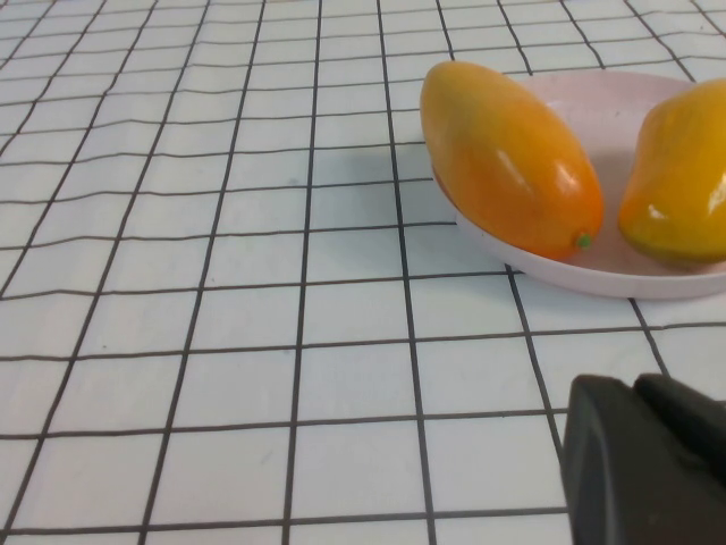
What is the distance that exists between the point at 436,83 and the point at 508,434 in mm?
173

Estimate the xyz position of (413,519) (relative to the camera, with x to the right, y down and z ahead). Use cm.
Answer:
(1.8, 7.9, 22.8)

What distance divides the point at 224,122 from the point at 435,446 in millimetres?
269

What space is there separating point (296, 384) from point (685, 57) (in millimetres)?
342

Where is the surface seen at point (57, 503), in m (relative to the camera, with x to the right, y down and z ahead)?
(-0.106, 0.078, 0.244)

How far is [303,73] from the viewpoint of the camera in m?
0.473

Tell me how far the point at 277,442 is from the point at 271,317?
0.065 metres

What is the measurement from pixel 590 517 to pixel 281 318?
0.217 m

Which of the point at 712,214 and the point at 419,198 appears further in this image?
the point at 419,198

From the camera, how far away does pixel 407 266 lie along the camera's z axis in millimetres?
319

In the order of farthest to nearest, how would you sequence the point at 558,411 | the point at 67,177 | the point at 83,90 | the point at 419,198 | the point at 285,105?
the point at 83,90 → the point at 285,105 → the point at 67,177 → the point at 419,198 → the point at 558,411

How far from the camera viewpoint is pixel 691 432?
0.090 metres

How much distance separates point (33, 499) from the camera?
0.246 meters

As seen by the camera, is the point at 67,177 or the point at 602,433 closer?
the point at 602,433

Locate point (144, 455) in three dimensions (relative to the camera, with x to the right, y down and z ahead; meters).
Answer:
(-0.079, 0.065, 0.255)

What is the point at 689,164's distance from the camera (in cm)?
27.4

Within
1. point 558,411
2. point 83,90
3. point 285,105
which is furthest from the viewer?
point 83,90

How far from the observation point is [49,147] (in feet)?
1.399

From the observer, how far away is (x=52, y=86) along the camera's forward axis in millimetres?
488

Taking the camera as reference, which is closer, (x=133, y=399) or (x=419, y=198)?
(x=133, y=399)

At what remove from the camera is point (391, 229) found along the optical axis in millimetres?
339

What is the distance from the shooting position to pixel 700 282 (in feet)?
0.903

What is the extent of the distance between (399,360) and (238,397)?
0.066m
